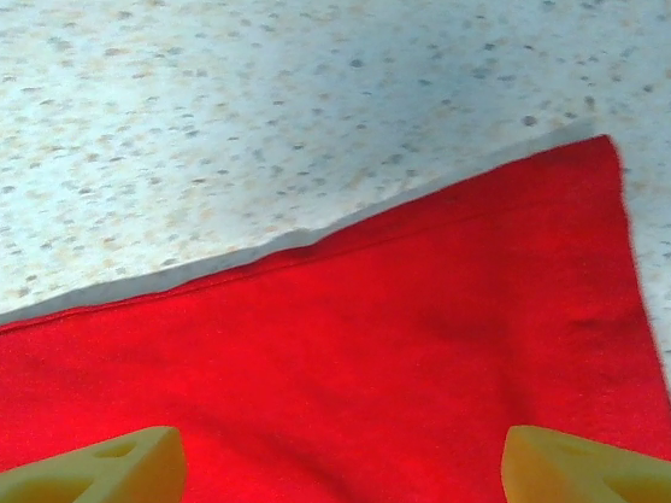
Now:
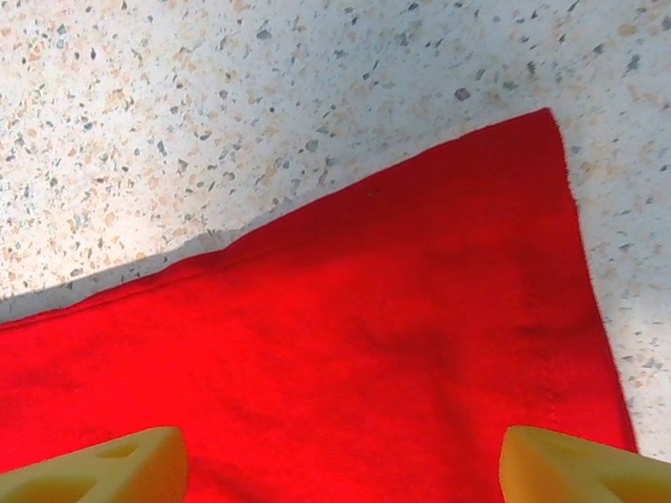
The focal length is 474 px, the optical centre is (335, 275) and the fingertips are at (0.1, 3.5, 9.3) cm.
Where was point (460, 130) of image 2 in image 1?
[528, 151]
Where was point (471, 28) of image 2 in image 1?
[539, 66]
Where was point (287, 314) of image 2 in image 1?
[366, 303]
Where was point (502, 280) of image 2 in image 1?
[562, 280]
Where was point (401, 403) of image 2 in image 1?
[469, 386]
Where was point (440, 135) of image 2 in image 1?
[510, 154]
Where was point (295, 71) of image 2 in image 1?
[383, 95]
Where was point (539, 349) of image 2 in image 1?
[593, 340]
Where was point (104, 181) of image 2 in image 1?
[203, 182]
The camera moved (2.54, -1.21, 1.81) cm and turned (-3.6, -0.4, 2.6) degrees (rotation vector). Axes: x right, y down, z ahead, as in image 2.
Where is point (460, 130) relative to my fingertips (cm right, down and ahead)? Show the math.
In image 1: (528, 151)
Lens distortion: small
With the camera's turn undone = (528, 151) rotated by (3.6, 0.4, -2.6) degrees = (529, 109)
Disparity in x = 529 - 460 = 69 px
Pixels from centre = 529 - 335 = 194 px
Depth = (focal length × move right - pixels from centre × move ahead) / disparity = (474 × 2.54 - 194 × 1.81) / 69 = (1203.96 - 351.14) / 69 = 852.82 / 69 = 12.4 cm
Right of the camera = (x - centre x) × depth / focal length = (460 - 335) × 12.4 / 474 = 3.3 cm
Down from the camera = (y - centre y) × depth / focal length = (130 - 275) × 12.4 / 474 = -3.8 cm
From the fingertips = (right, down, depth) - fingertips = (3.3, -3.8, 12.4) - (0.1, 3.5, 9.3) = (3.2, -7.3, 3.1) cm
Would closing now pinch that exact spot? no
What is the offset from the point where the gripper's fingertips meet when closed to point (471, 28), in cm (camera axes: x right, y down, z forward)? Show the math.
In image 1: (539, 66)
Lens distortion: small
With the camera's turn undone = (539, 66) rotated by (3.6, 0.4, -2.6) degrees = (539, 19)
Disparity in x = 539 - 471 = 68 px
Pixels from centre = 539 - 335 = 204 px
Depth = (focal length × move right - pixels from centre × move ahead) / disparity = (474 × 2.54 - 204 × 1.81) / 68 = (1203.96 - 369.24) / 68 = 834.72 / 68 = 12.3 cm
Right of the camera = (x - centre x) × depth / focal length = (471 - 335) × 12.3 / 474 = 3.5 cm
Down from the camera = (y - centre y) × depth / focal length = (28 - 275) × 12.3 / 474 = -6.4 cm
From the fingertips = (right, down, depth) - fingertips = (3.5, -6.4, 12.3) - (0.1, 3.5, 9.3) = (3.4, -9.9, 3.0) cm
Would closing now pinch that exact spot? no
